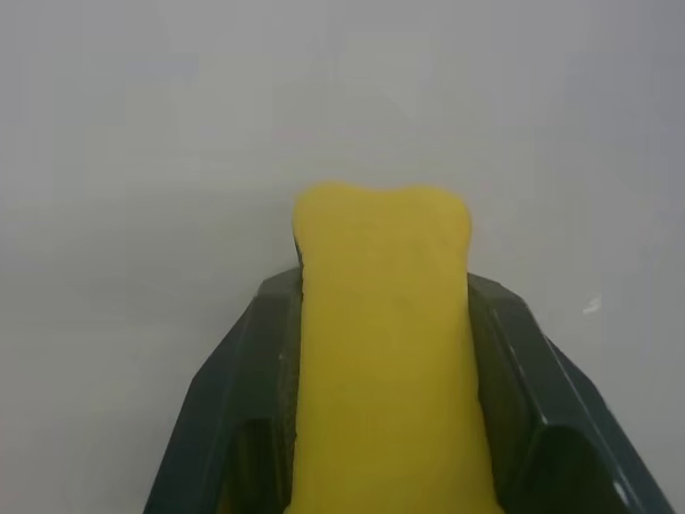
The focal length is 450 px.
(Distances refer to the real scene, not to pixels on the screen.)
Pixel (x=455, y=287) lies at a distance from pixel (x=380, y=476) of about 37 millimeters.
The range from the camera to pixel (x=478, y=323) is 79 millimeters.
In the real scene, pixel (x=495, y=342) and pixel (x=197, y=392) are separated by 46 millimeters, point to point.
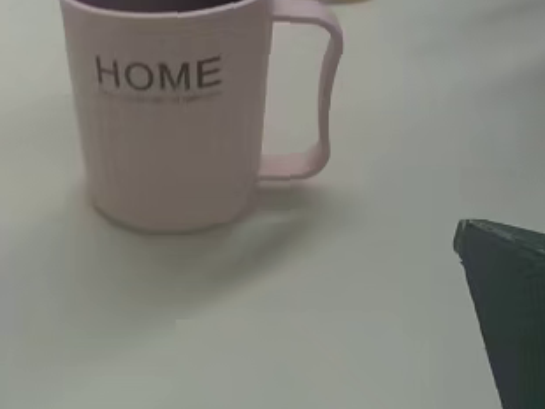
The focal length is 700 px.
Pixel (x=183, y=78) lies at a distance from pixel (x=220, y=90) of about 15 millimeters.
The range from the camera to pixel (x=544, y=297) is 85 millimeters.
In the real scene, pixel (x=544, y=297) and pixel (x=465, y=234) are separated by 24 millimeters, point to point.
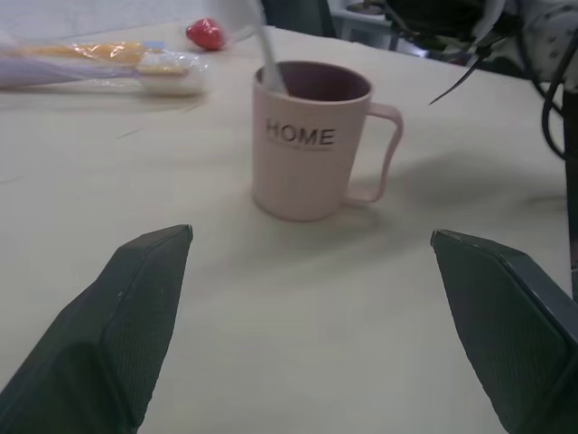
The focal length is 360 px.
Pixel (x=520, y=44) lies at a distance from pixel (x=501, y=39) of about 15 millimeters.
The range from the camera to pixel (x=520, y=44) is 274 millimeters.
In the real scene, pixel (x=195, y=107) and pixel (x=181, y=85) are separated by 32 millimeters, point to point.
